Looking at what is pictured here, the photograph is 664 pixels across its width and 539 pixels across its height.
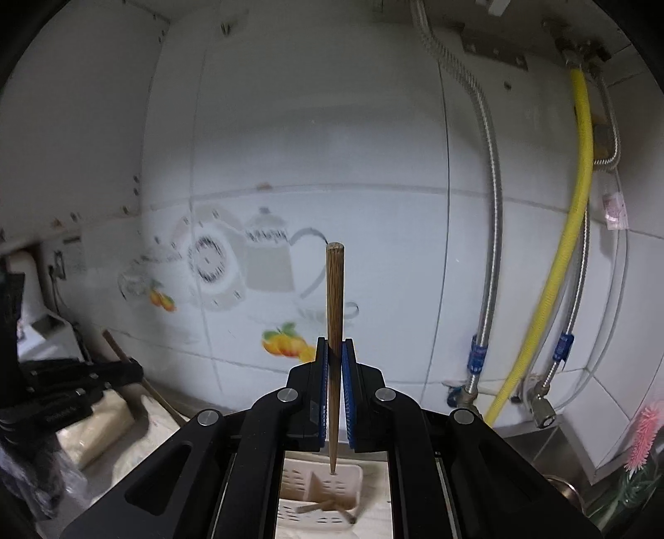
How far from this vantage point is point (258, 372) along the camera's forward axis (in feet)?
1.190

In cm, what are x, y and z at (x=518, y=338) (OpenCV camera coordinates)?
(25.6, 7.7, 27.5)

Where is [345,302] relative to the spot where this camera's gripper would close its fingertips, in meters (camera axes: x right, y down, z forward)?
(0.015, -0.012, 0.177)

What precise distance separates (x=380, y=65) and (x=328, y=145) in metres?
0.129

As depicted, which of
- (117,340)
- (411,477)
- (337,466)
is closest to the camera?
(411,477)

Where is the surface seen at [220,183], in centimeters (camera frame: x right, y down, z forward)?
(-14.4, -12.9, 29.2)

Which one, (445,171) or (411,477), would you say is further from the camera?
(445,171)

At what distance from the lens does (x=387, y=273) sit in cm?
28.8

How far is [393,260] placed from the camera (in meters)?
0.283

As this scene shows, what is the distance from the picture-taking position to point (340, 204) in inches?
10.89

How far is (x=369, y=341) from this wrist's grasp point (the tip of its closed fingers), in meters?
0.196

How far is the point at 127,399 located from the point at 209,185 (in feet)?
1.900

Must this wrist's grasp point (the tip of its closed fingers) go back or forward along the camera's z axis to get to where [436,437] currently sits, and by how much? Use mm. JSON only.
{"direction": "back", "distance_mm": 68}

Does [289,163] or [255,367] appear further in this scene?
[255,367]

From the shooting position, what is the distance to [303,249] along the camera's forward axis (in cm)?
29.8

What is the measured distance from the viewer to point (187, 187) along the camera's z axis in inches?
11.87

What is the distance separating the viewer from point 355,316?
0.309m

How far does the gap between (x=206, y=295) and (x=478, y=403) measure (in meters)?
0.444

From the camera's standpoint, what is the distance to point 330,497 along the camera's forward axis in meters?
0.294

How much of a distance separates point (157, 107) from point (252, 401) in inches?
20.87

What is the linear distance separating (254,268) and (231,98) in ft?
0.786

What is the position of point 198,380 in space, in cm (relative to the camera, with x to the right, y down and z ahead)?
(-24.6, 18.3, 40.0)

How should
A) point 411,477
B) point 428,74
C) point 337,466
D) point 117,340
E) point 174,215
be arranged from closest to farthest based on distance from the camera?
point 411,477, point 428,74, point 337,466, point 174,215, point 117,340

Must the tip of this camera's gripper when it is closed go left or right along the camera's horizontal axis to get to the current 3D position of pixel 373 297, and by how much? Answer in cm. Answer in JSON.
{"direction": "right", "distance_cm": 4.9}

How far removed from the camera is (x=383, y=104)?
235mm

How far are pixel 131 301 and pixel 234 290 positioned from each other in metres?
0.264

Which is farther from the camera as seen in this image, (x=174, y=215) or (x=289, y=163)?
(x=174, y=215)
